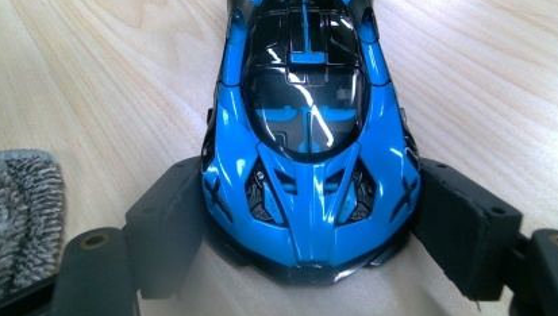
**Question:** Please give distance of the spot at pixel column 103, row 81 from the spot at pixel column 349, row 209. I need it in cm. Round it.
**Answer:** 13

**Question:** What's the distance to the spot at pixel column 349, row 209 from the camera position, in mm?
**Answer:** 75

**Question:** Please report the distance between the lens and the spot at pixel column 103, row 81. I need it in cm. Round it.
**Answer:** 14

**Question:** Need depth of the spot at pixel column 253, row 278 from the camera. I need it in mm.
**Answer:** 95

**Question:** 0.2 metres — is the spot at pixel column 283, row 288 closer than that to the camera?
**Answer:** yes

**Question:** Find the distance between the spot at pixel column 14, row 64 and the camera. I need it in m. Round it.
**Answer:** 0.15

